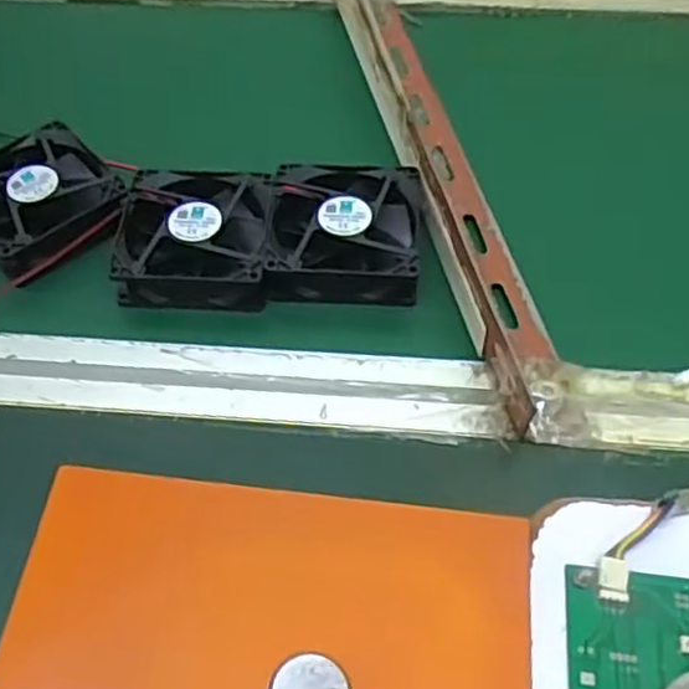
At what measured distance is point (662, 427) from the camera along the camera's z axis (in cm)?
38.4

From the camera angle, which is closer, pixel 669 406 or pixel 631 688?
pixel 631 688

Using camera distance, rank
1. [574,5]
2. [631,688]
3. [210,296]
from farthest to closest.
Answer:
[574,5] → [210,296] → [631,688]

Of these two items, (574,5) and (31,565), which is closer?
(31,565)

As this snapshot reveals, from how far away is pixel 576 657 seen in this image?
307 mm

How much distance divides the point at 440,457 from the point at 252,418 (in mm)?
90

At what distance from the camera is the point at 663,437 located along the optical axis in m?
0.381

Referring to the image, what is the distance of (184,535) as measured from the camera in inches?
13.12

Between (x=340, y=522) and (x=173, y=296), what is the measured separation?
0.506 feet

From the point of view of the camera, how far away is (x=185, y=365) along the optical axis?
40.1 cm

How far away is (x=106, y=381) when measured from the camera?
1.304 feet

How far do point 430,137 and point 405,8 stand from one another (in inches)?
5.15

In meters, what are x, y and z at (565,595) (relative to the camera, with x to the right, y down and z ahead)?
(0.087, 0.099, 0.320)

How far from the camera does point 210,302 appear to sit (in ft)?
1.381

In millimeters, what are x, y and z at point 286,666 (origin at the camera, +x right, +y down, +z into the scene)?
(-22, 119, 296)

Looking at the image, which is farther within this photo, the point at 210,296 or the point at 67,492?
the point at 210,296

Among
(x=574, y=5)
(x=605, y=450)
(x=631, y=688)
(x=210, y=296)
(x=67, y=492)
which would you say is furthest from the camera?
(x=574, y=5)

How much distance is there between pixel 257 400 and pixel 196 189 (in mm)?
130

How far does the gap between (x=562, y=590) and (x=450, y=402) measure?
0.340 feet

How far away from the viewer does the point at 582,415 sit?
384 millimetres

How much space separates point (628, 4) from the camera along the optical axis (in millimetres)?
583

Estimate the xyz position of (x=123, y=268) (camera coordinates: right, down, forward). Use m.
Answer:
(-0.112, -0.038, 0.405)

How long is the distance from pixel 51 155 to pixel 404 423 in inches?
10.11
